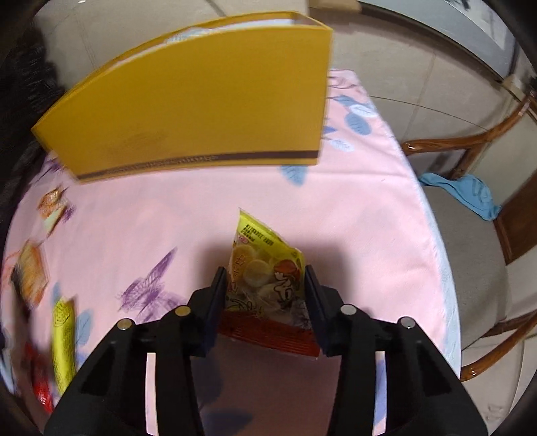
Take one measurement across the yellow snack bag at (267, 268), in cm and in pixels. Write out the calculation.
True span: about 4.1 cm
Opposite edges: (229, 260), (303, 276)
Apparent span = sqrt((303 - 229)^2 + (276 - 260)^2) = 76 px
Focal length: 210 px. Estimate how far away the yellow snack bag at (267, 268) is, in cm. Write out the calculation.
Depth = focal length * true span / apparent span = 210 * 4.1 / 76 = 11.3 cm
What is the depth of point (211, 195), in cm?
17.2
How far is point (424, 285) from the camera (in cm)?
11.7
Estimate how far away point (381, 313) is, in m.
0.11
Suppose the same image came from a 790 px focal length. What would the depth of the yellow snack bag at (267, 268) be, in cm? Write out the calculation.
Depth = focal length * true span / apparent span = 790 * 4.1 / 76 = 42.6 cm
